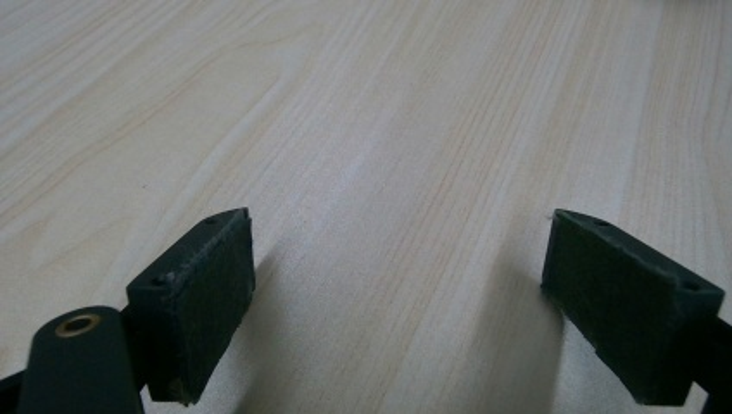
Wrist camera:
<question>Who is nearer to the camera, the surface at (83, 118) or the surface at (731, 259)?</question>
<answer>surface at (731, 259)</answer>
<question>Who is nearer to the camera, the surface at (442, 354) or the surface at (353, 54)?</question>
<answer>surface at (442, 354)</answer>
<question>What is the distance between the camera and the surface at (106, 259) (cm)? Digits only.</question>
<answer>10.6</answer>
